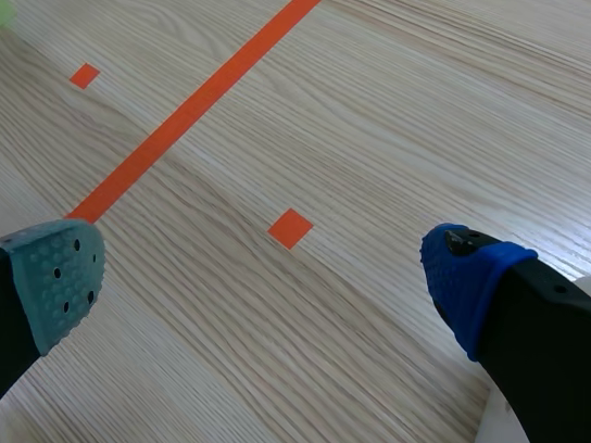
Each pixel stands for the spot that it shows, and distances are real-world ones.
Straight-line distance, the spot at pixel column 206, row 166 to the spot at pixel column 527, row 55: 9 in.
Straight-line distance, the spot at pixel column 228, row 207 to the spot at pixel column 256, row 100: 3 in.
Straight-line distance, the spot at pixel column 303, row 356 to the spot at pixel column 367, row 191: 4 in.
When the spot at pixel column 468, row 180 and the spot at pixel column 256, row 100 are compared by distance to the camera, the closer is the spot at pixel column 468, row 180.
